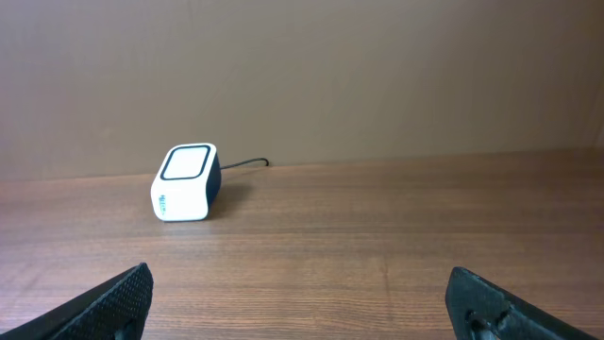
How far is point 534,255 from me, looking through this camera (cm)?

34.7

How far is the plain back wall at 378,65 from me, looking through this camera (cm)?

54.7

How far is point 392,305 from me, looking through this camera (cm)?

30.4

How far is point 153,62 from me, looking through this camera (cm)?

57.0

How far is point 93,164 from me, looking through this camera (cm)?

67.8

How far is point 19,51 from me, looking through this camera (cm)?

57.9

